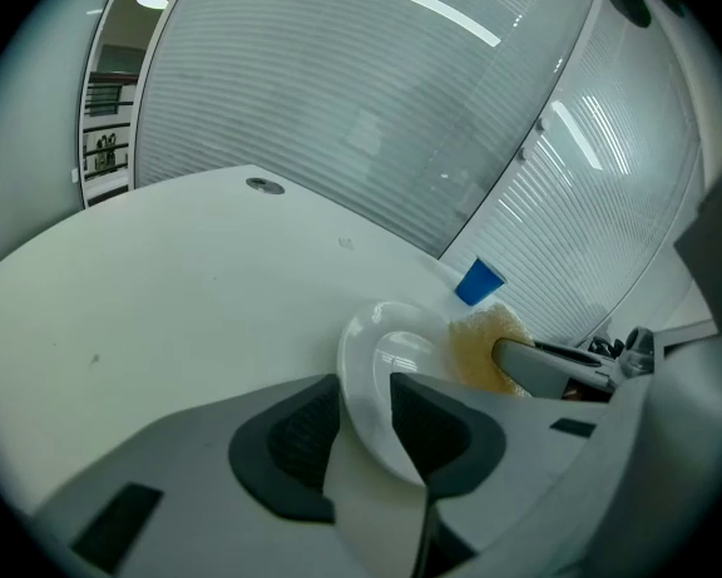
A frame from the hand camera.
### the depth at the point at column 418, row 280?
28.4 cm from the camera.

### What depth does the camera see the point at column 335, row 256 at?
It's 21.9 cm away.

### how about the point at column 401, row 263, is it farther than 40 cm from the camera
no

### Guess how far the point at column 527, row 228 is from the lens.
40.6 cm from the camera.

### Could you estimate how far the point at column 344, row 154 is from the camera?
Approximately 35.6 cm.

